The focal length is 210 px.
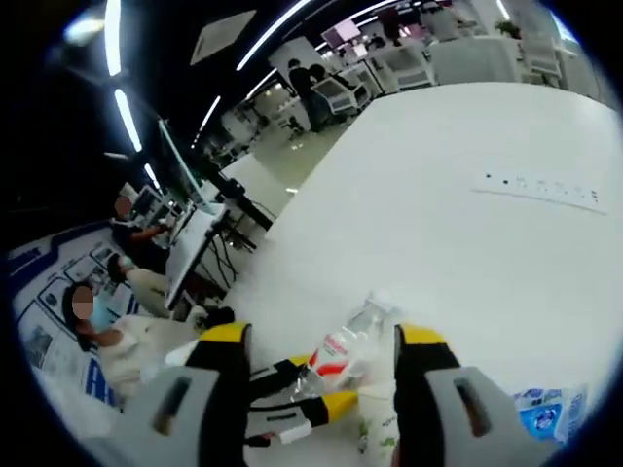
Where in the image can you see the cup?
(376, 427)

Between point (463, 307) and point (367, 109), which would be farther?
point (367, 109)

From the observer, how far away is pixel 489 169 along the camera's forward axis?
0.806ft

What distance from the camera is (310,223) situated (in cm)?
44.7

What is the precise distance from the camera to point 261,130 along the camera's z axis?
4388 mm

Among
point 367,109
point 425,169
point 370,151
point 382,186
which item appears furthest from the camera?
point 367,109

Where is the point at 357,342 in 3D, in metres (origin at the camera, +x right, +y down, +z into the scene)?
(0.037, 0.105, 0.180)

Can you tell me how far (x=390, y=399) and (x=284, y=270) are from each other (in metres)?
0.30

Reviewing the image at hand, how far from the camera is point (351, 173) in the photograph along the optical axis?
475 mm

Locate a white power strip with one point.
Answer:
[541, 186]

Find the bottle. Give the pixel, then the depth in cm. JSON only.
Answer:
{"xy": [343, 352], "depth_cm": 17.6}

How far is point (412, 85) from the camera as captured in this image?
1561 millimetres

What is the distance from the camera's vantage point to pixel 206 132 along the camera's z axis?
13.007 feet

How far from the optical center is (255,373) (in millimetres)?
191

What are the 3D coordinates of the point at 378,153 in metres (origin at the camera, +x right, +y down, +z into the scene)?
(0.145, -0.210, 0.467)

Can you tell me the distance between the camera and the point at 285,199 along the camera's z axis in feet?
6.82

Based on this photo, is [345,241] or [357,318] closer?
[357,318]

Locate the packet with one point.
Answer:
(551, 414)

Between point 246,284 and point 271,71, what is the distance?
17.408 ft

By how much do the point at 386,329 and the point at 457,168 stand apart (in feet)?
0.97

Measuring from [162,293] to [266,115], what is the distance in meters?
4.73
